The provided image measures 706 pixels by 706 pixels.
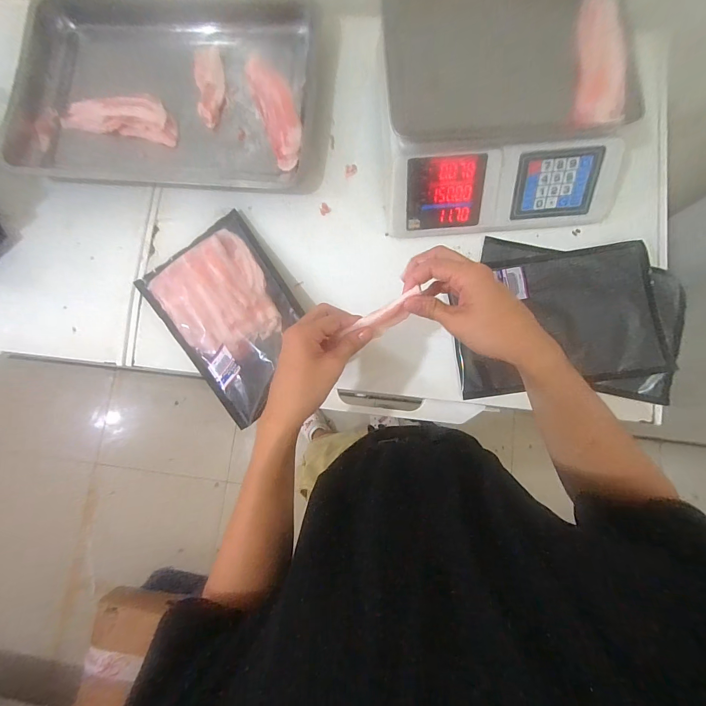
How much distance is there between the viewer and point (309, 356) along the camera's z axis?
364 mm

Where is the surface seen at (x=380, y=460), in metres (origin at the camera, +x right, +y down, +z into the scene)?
(0.038, 0.148, 0.483)

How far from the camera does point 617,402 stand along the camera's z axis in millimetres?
530

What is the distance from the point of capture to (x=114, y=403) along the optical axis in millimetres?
1574

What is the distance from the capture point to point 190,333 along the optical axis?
1.764 feet

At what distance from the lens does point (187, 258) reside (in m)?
0.543

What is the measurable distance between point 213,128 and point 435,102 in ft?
1.184

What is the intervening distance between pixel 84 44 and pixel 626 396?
42.20 inches

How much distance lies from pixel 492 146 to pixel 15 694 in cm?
225.8

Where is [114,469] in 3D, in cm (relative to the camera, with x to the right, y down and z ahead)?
(-107.5, 52.4, 158.5)

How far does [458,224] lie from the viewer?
0.544m

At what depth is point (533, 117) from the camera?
0.472 m

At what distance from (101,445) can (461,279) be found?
5.927 feet

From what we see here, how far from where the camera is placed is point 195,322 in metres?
0.538

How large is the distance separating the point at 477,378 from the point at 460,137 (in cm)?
34.2

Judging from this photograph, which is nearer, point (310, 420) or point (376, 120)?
point (376, 120)

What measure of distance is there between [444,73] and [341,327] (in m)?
0.392

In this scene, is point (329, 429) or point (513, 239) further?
point (329, 429)

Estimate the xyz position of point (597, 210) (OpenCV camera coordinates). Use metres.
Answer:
(0.372, -0.217, 0.536)

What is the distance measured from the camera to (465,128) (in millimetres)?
488
